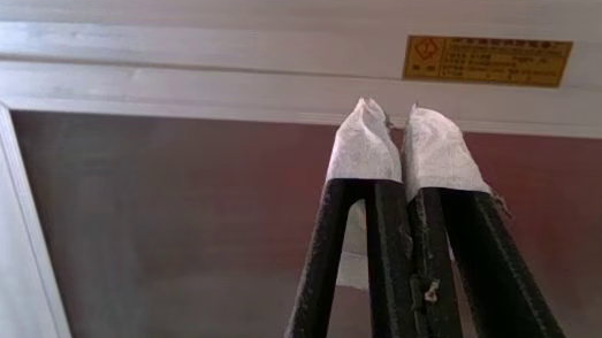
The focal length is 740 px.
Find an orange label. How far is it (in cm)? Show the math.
Location: (487, 59)
Edge pixels: (404, 58), (568, 65)
Span in pixels = sqrt((568 - 404)^2 + (65 - 58)^2) = 164 px
Actual span: about 8.7 cm
Distance = focal length * actual span / span in pixels = 740 * 8.7 / 164 = 39.3 cm
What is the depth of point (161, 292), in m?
0.528
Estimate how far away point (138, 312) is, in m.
0.546
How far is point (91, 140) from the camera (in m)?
0.437
